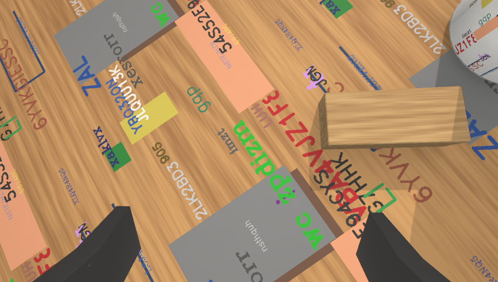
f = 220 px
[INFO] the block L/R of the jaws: Right
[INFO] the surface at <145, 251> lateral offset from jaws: 7.1 centimeters to the left
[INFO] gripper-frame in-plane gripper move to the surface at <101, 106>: 11.7 centimeters to the left; 1.6 centimeters up
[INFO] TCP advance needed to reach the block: 6.2 centimeters
